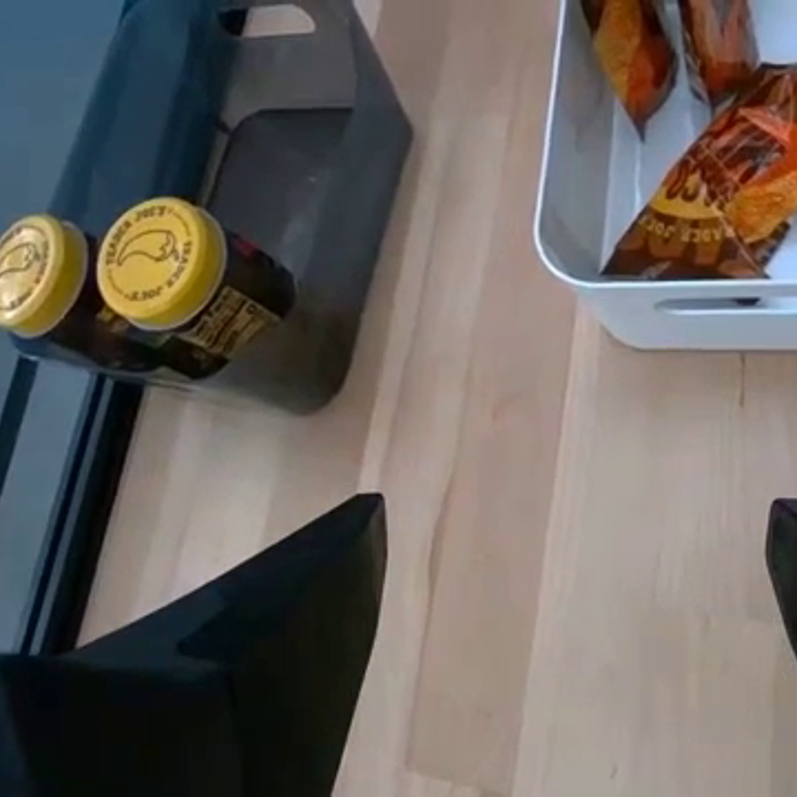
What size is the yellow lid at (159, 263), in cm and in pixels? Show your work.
Actual span ≈ 4.7 cm
Opposite edges: (125, 315), (196, 208)
Span in pixels = √((196 - 125)² + (315 - 208)²) = 128 px
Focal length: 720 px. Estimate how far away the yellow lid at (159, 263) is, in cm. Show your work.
Depth = focal length × actual span / span in pixels = 720 × 4.7 / 128 = 26.4 cm
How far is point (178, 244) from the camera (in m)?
0.261
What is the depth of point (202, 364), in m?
0.284
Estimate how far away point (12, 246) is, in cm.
28.9
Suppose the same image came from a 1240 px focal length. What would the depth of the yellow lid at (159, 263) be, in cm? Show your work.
Depth = focal length × actual span / span in pixels = 1240 × 4.7 / 128 = 45.5 cm
